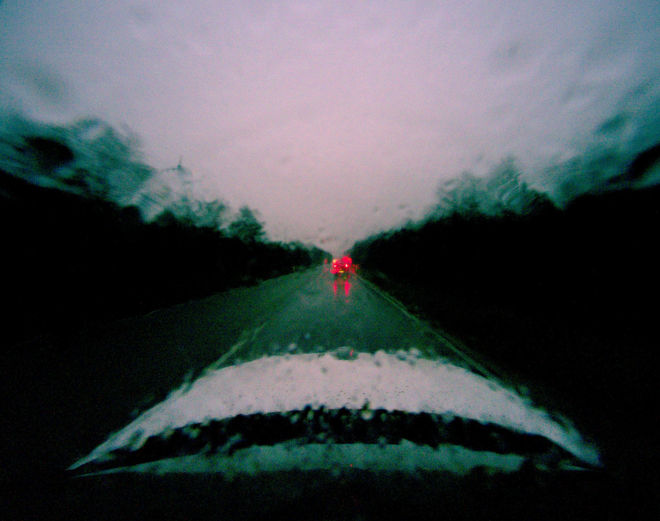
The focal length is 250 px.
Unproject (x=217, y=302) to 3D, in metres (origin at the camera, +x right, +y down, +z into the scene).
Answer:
(-4.43, 1.62, 9.36)

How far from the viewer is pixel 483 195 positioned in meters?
18.5

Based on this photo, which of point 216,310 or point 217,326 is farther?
point 216,310

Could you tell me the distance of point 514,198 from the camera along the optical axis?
18.9 metres

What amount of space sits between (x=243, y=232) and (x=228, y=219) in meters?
4.26

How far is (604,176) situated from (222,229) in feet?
77.0

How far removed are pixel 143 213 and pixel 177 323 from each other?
10.9 m

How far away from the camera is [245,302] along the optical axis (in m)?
9.16

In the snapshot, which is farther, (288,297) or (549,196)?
(549,196)

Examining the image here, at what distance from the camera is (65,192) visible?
9.92m

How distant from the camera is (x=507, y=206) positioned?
19.5 metres

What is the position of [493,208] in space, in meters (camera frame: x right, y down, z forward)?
(11.51, -3.63, 17.89)

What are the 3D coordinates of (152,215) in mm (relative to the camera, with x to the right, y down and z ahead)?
(-10545, -2495, 14314)

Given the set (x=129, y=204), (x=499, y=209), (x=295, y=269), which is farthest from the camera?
(x=295, y=269)

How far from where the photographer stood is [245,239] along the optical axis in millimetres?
31868

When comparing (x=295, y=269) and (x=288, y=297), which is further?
(x=295, y=269)

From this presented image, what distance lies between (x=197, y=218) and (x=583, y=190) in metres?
26.4

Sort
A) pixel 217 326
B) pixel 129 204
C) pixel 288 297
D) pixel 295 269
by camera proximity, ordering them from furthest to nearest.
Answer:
pixel 295 269
pixel 129 204
pixel 288 297
pixel 217 326

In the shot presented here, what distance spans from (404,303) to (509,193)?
55.5ft

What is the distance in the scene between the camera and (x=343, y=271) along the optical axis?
79.0 ft

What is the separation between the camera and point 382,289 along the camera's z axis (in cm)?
1315

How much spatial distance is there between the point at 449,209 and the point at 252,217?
29.7 m

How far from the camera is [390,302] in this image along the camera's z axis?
9.17m
